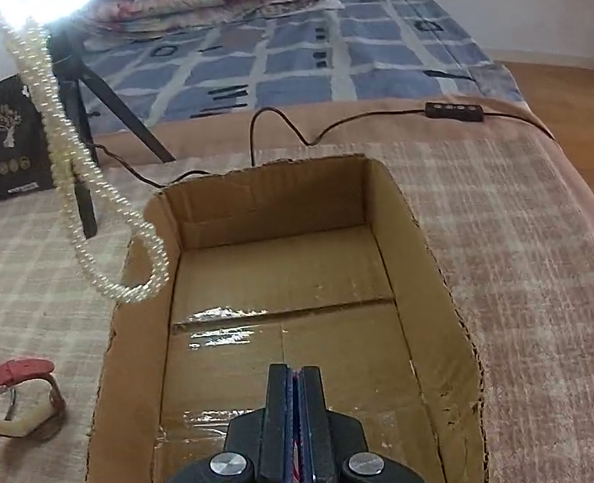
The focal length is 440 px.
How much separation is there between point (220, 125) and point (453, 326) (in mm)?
407

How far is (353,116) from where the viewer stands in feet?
1.64

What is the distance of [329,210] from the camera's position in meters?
0.34

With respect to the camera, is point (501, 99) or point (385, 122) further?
point (501, 99)

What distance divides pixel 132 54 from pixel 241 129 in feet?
2.08

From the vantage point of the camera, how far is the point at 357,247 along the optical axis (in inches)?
13.03

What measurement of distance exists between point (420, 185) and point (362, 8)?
2.687 feet

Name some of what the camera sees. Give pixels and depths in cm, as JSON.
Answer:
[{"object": "bed", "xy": [568, 337], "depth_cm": 24.4}]

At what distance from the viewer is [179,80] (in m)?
0.73

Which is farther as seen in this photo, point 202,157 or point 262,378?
point 202,157

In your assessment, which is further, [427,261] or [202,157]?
[202,157]

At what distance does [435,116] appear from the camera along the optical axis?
1.569 feet

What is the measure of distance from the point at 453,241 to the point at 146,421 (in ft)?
0.83

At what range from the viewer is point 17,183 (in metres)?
0.47

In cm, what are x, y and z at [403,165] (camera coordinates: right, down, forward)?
(10.2, -7.3, 41.1)

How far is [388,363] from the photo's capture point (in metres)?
0.26

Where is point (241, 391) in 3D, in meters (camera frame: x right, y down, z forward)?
(-0.033, 0.090, 0.252)

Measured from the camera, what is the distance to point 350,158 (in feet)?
1.05
